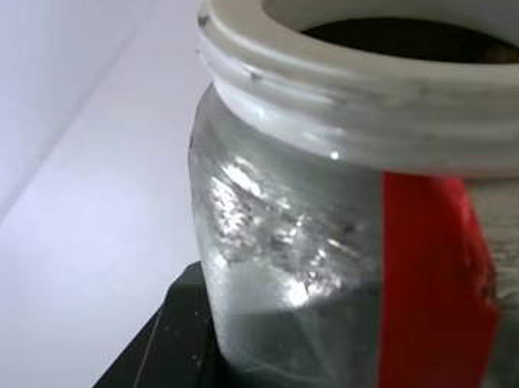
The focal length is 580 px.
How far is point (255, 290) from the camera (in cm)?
6.0
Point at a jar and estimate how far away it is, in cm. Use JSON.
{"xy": [305, 122], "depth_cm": 5.4}
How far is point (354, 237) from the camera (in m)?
0.06
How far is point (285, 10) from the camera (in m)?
0.06
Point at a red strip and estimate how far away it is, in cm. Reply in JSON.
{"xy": [439, 309], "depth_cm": 5.6}
